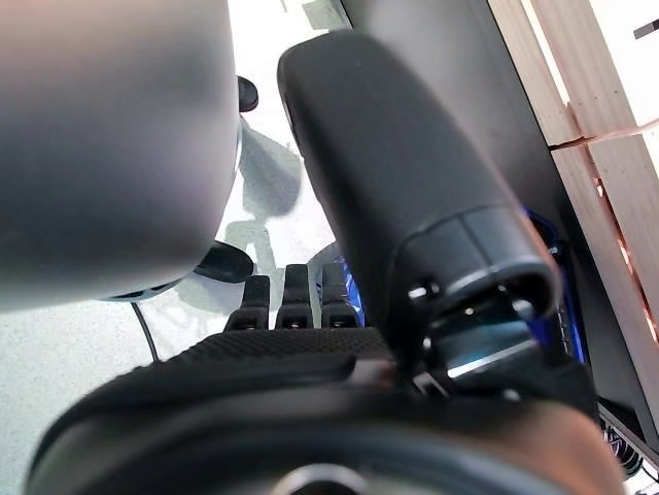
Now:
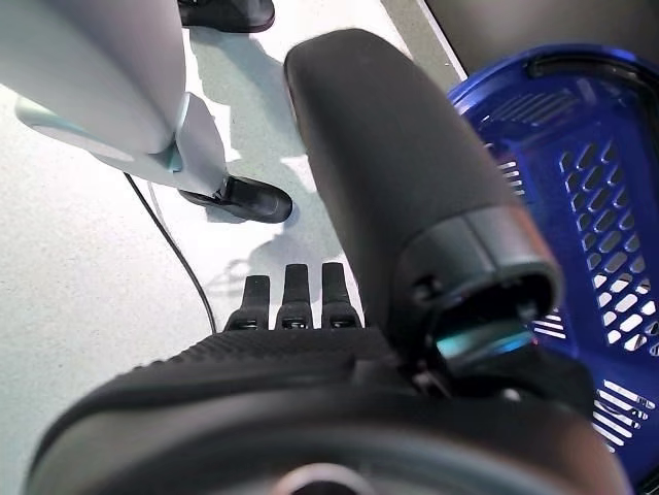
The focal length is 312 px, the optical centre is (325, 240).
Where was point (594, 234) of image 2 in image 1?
hidden
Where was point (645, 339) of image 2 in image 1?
hidden
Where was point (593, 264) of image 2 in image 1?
hidden
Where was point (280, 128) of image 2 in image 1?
[250, 198]
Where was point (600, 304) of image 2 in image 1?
hidden
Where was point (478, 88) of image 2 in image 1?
hidden
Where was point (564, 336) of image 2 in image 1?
hidden
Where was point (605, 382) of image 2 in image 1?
hidden
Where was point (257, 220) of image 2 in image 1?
[222, 280]
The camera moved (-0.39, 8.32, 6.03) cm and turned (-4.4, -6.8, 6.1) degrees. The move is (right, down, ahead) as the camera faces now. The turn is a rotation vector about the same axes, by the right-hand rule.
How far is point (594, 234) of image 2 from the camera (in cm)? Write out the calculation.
In image 1: hidden, so can't triangulate
Depth by eye ≈ 39.5 cm
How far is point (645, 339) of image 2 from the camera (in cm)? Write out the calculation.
In image 1: hidden, so can't triangulate
Depth by eye ≈ 37.1 cm
